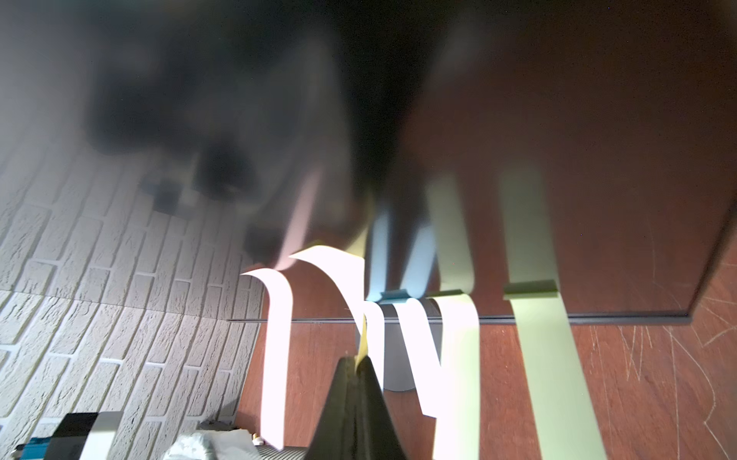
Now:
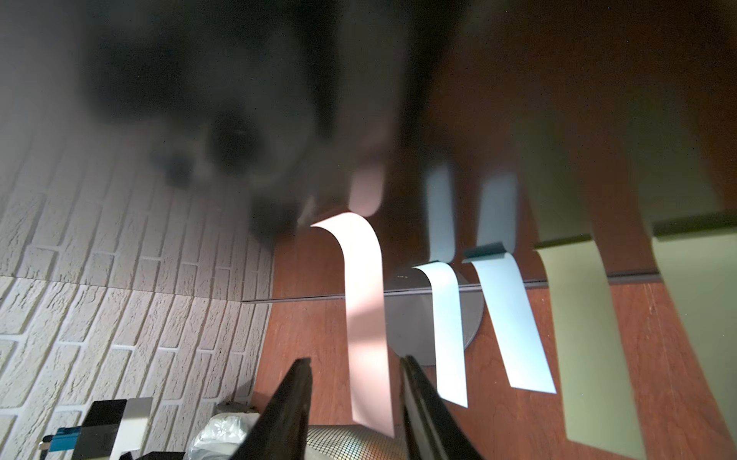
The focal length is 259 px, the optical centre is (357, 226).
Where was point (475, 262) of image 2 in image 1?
[393, 303]
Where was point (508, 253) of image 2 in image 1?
[413, 298]
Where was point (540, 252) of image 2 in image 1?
[436, 299]
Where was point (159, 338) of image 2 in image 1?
[147, 352]
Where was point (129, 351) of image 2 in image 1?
[117, 365]
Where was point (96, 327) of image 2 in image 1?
[87, 340]
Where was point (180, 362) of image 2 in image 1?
[166, 378]
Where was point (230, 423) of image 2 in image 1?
[195, 440]
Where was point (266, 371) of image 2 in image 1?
[251, 390]
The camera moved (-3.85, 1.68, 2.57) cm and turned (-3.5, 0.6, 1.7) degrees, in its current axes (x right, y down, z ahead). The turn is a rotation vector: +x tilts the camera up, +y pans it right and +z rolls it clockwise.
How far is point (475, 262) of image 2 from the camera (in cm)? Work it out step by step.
Match in image 1: (393, 303)
Lens distortion: small
Corrected for the turn = (393, 303) rotated by (3.5, -0.6, -1.7) degrees = (392, 285)
Parallax in x = 392 − 475 = -83 px
Pixels from centre = 392 − 357 = 35 px
Depth = (focal length × move right − pixels from centre × move ahead) ÷ parallax = (259 × (-3.85) − 35 × 2.57) ÷ (-83) = (-997.15 − 89.95) ÷ (-83) = -1087.1 ÷ (-83) = 13.1 cm
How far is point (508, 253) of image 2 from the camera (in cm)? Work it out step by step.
Match in image 1: (413, 298)
Lens distortion: small
Corrected for the turn = (413, 298) rotated by (3.5, -0.6, -1.7) degrees = (411, 279)
Parallax in x = 411 − 508 = -97 px
Pixels from centre = 411 − 357 = 54 px
Depth = (focal length × move right − pixels from centre × move ahead) ÷ parallax = (259 × (-3.85) − 54 × 2.57) ÷ (-97) = (-997.15 − 138.78) ÷ (-97) = -1135.93 ÷ (-97) = 11.7 cm
